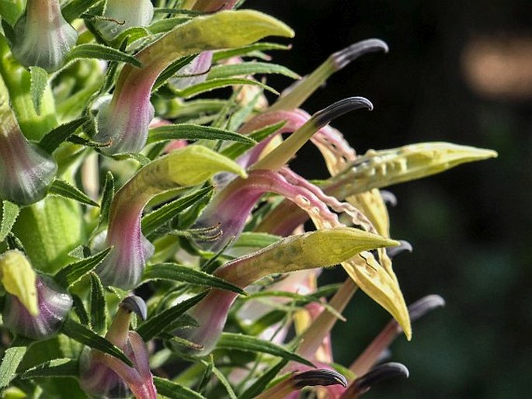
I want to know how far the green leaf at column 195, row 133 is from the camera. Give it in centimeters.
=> The green leaf at column 195, row 133 sits about 24.8 cm away.
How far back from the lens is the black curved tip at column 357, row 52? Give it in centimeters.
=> Approximately 29.9 cm.
